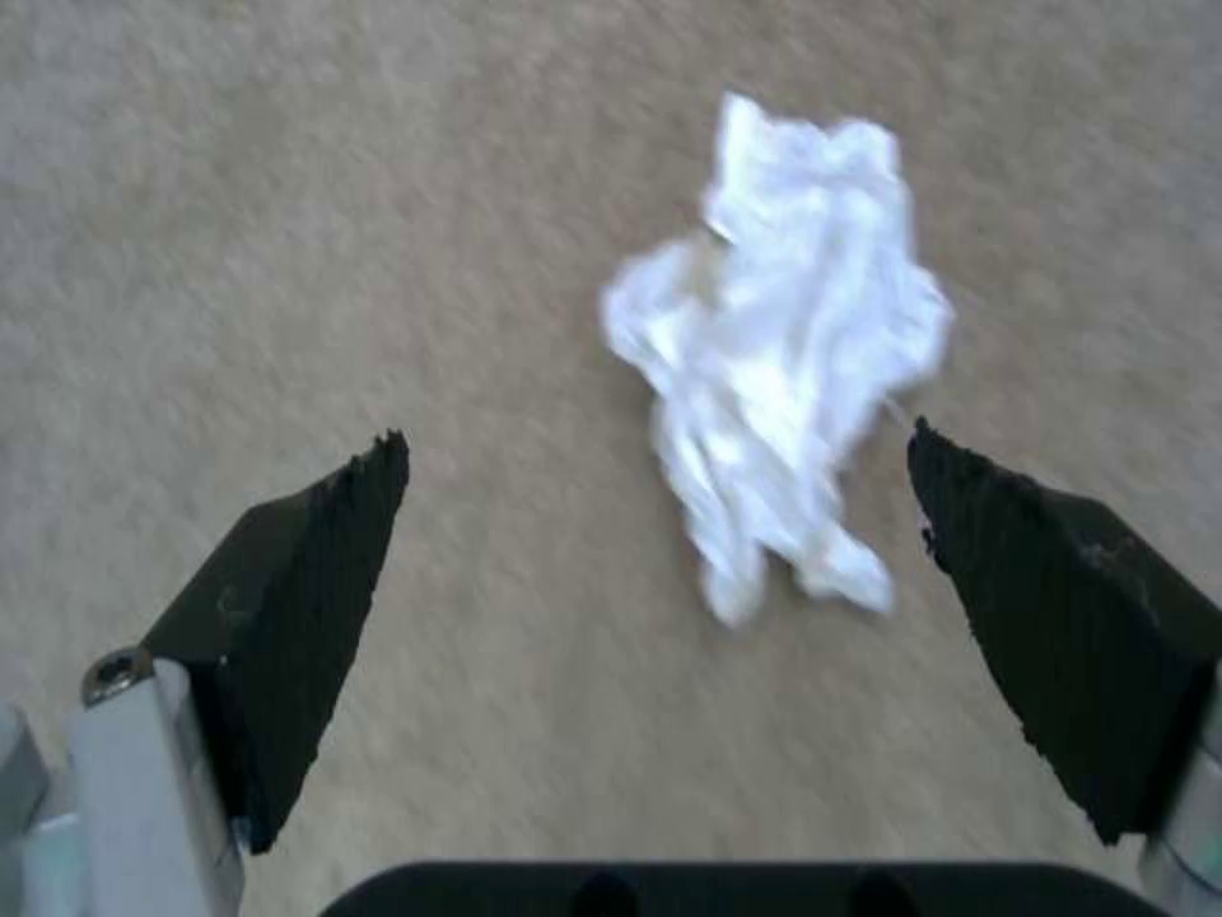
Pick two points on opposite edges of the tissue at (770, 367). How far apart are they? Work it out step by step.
Actual size ≈ 10.0 cm
Edge pixels: (602, 332), (895, 393)
Apparent size = √((895 - 602)² + (393 - 332)²) = 299 px
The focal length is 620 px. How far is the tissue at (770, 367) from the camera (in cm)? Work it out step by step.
Depth = focal length · actual size / apparent size = 620 · 10.0 / 299 = 20.7 cm
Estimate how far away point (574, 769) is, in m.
0.201
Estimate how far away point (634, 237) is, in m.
0.221
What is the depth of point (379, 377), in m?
0.219
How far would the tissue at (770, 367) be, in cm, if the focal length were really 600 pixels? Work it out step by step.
Depth = focal length · actual size / apparent size = 600 · 10.0 / 299 = 20.1 cm
